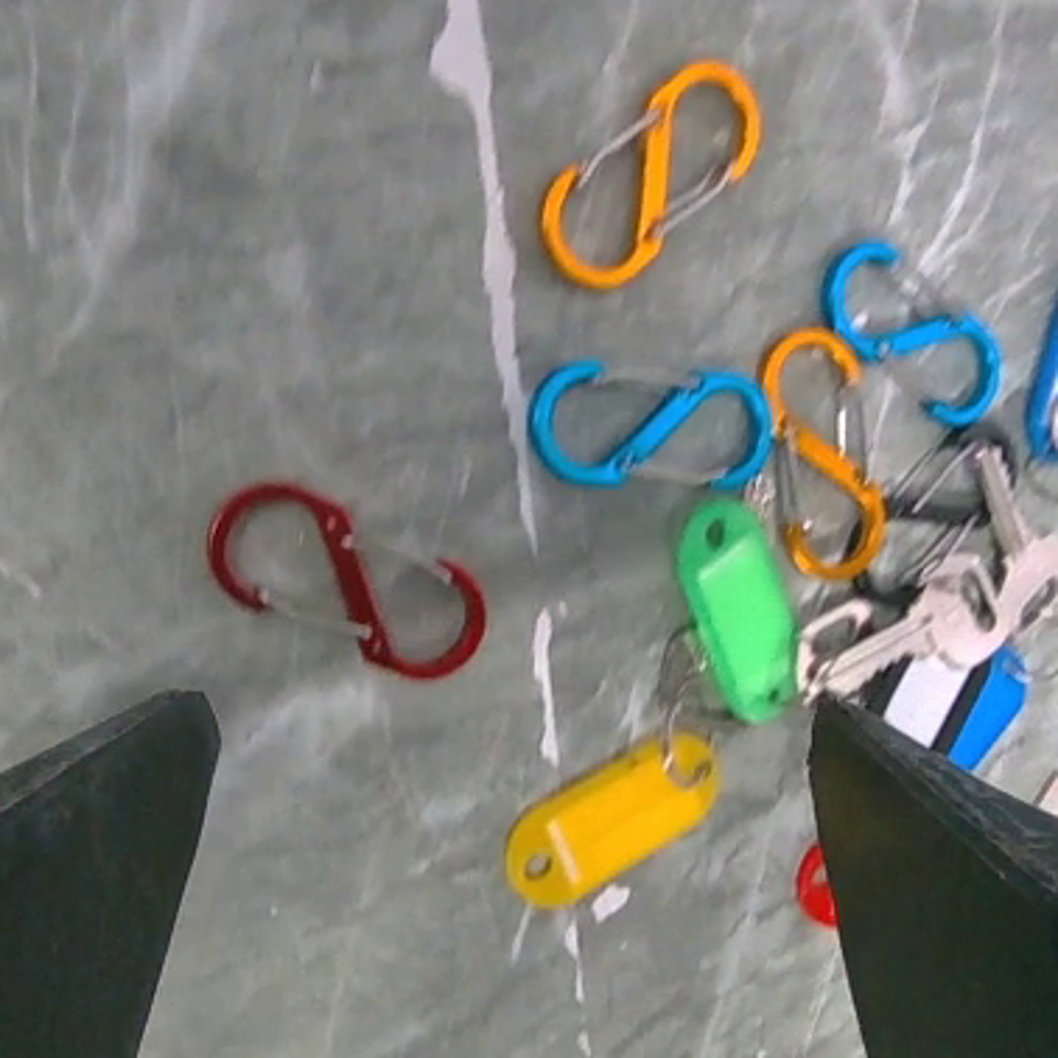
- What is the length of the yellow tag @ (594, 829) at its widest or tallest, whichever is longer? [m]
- about 0.048 m
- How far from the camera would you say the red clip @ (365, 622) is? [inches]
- about 7.6 in
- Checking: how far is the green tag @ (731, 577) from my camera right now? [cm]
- about 21.9 cm
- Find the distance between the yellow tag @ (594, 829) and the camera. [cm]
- about 21.8 cm
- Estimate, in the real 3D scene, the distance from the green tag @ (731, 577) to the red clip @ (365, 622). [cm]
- about 7.4 cm
